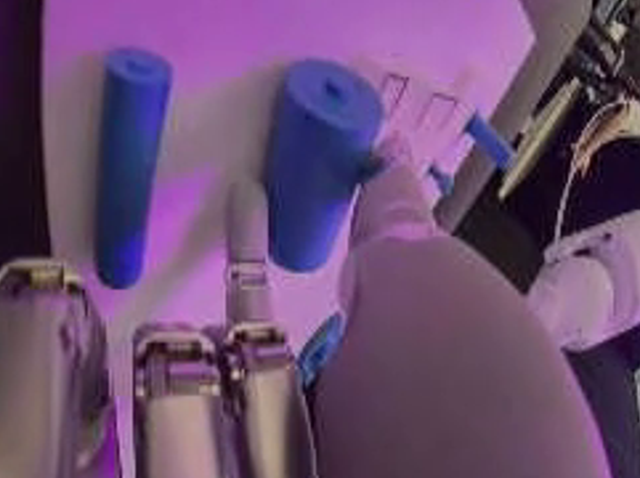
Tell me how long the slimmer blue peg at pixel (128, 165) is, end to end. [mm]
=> 49 millimetres
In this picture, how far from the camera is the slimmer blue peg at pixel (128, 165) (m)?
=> 0.069 metres
